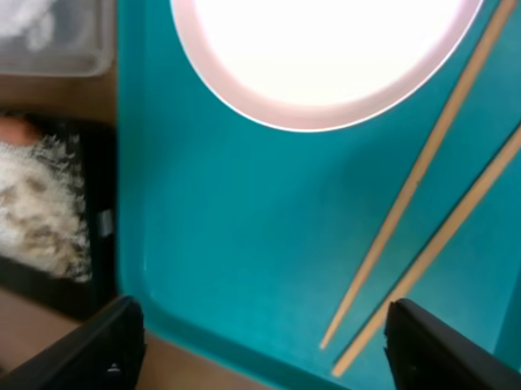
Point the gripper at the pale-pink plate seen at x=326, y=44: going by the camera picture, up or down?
Up
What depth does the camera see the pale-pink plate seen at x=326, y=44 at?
22.6 centimeters
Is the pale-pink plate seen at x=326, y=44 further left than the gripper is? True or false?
False
